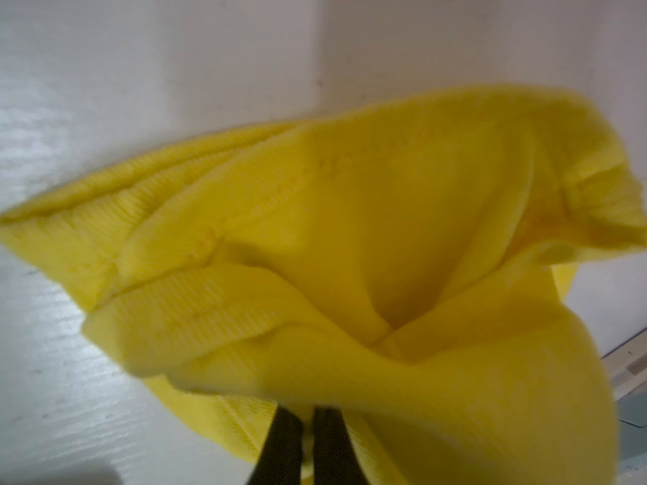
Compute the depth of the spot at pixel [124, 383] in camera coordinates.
Around 88 millimeters.
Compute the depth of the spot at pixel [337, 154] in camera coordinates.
Around 75 millimeters.
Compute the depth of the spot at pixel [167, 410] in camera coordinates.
Around 100 millimeters.
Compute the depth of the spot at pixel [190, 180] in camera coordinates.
Around 65 millimeters.
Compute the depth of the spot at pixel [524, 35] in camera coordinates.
Around 87 millimeters.
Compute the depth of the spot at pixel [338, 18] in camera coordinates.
Around 66 millimeters.
